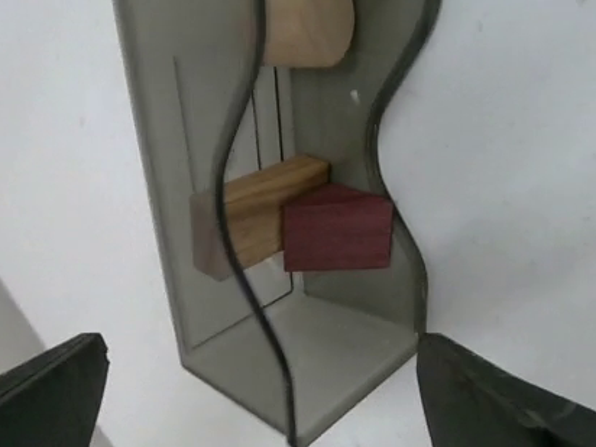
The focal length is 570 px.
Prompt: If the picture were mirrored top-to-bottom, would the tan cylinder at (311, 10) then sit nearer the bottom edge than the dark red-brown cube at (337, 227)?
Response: yes

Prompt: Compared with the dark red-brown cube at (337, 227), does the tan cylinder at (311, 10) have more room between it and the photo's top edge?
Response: no

